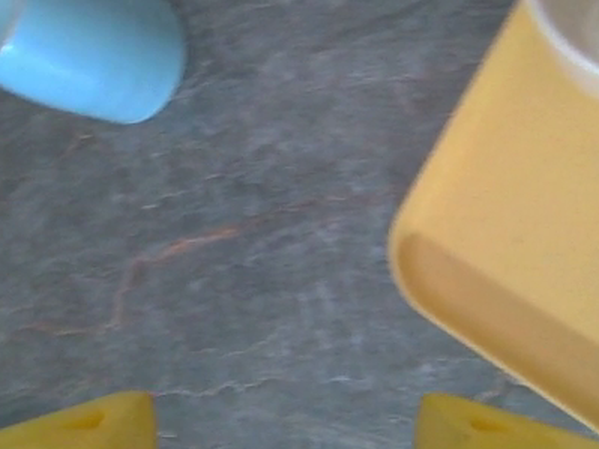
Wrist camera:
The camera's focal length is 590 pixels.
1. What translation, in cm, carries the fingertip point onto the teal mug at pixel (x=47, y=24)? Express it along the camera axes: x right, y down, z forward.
[-11.1, -11.7, 17.9]
